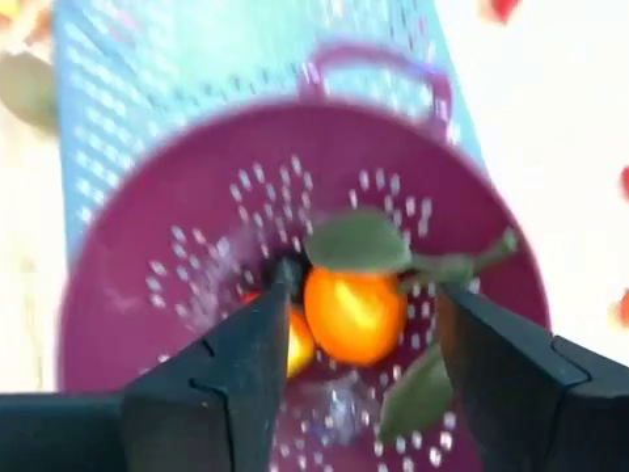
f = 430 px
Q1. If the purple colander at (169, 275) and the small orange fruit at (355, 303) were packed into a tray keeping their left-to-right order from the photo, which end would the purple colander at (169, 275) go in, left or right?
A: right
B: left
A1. B

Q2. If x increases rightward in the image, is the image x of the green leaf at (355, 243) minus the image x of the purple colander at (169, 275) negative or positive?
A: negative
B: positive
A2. B

